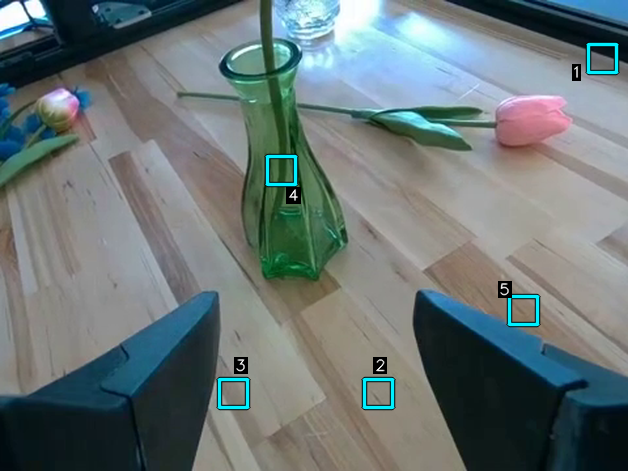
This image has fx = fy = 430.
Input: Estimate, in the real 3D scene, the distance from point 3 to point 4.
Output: 0.117 metres.
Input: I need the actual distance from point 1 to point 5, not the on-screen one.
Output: 0.284 metres.
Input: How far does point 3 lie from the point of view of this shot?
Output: 0.217 metres.
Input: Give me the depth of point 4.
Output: 0.217 metres.
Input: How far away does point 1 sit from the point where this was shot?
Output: 0.388 metres.
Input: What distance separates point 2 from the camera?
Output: 0.212 metres.
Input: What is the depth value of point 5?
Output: 0.235 metres.
